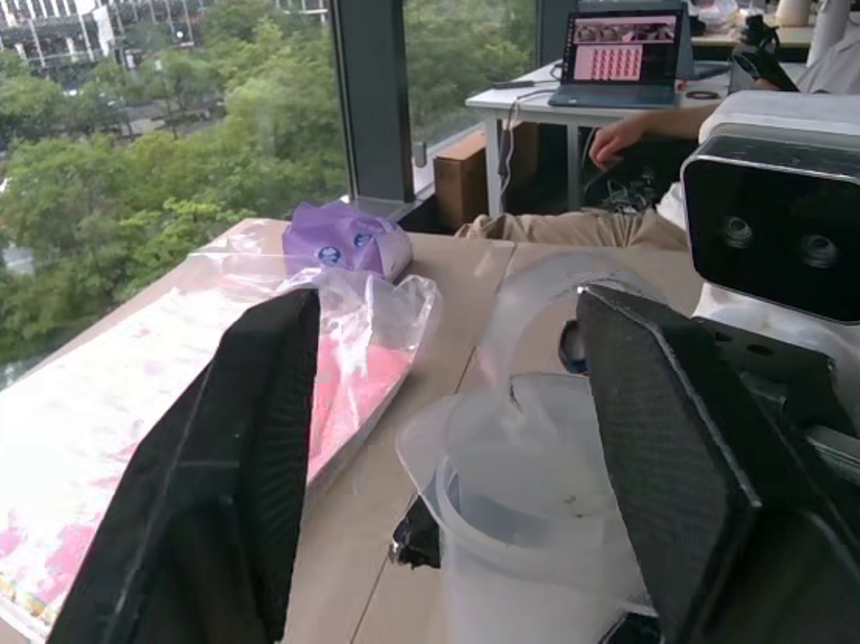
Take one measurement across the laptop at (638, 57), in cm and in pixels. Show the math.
Physical size: about 26.0 cm
Opposite edges: (564, 57), (679, 57)
Apparent size = 679 - 564 = 115 px
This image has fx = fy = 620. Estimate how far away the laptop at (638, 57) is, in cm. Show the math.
Distance from the camera = focal length * physical size / apparent size = 620 * 26.0 / 115 = 140.2 cm
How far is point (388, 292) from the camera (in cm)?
56.4
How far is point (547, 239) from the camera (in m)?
1.091
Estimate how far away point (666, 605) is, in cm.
7.2
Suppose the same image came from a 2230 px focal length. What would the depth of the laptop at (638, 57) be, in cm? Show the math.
Distance from the camera = focal length * physical size / apparent size = 2230 * 26.0 / 115 = 504.2 cm
